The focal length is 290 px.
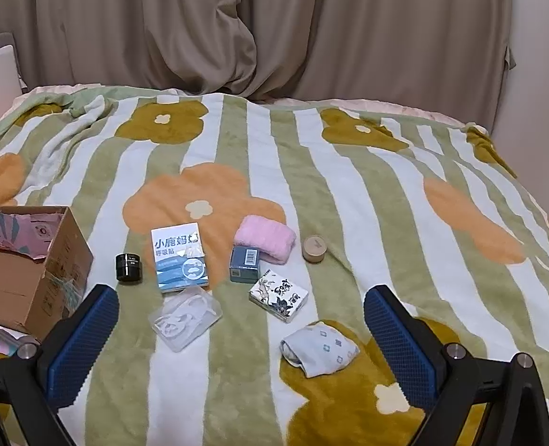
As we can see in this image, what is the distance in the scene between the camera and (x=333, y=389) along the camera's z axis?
0.262 m

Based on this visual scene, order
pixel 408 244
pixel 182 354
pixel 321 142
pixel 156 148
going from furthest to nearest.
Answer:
pixel 321 142, pixel 156 148, pixel 408 244, pixel 182 354

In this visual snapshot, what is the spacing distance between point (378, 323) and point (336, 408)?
8.09 inches

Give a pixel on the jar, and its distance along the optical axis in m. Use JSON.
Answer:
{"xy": [128, 267], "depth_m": 0.349}

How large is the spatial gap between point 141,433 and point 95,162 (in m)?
0.541

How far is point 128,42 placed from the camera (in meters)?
0.824

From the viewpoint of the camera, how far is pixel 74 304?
0.295 m

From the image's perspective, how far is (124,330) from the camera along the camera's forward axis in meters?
0.309

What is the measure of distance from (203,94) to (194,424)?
0.947 m

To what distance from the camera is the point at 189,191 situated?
50.0 centimetres

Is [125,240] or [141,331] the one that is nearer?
[141,331]

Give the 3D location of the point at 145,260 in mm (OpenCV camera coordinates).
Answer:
(-183, 55, 386)

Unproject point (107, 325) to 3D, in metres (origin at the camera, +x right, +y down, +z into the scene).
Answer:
(-0.062, 0.040, 0.092)

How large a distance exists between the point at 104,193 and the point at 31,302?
0.327 m

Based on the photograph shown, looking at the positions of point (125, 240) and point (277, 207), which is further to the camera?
point (277, 207)

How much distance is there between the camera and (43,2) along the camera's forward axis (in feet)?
2.043

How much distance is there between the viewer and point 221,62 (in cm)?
83.6

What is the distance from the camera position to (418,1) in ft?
2.455

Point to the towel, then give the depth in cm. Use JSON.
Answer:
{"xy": [265, 241], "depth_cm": 40.4}

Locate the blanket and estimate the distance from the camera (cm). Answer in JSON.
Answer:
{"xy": [239, 379], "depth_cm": 28.8}
